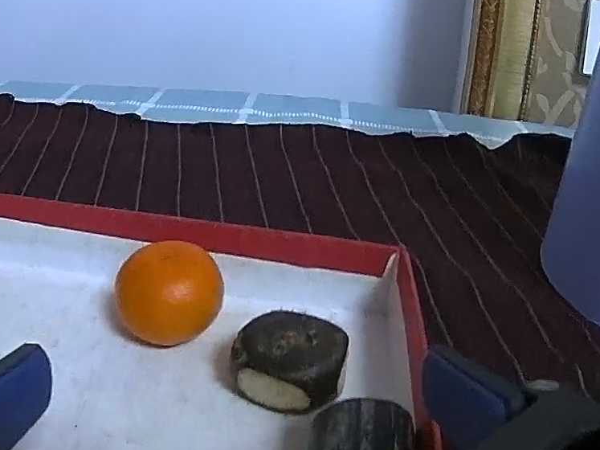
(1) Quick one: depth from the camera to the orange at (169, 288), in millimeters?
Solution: 222 millimeters.
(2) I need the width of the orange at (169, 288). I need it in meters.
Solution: 0.042 meters.
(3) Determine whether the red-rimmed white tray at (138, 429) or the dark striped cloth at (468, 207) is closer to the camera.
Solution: The red-rimmed white tray.
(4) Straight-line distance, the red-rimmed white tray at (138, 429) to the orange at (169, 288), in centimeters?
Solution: 5.4 centimeters.
